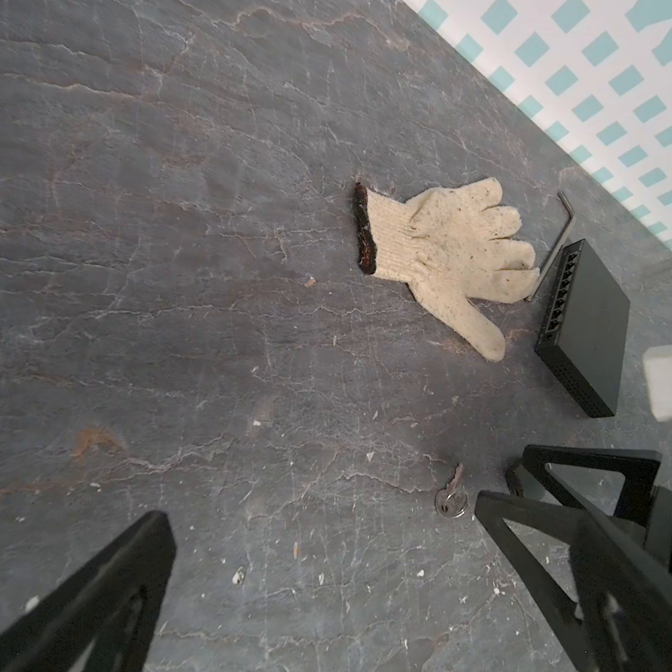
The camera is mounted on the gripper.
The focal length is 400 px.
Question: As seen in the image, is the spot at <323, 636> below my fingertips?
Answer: yep

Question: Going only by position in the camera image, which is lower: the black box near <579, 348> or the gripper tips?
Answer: the gripper tips

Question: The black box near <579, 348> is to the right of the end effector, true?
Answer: yep

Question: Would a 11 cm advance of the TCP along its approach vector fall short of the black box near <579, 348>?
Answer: yep

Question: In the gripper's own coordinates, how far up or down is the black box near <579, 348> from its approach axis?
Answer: down 11.7 cm

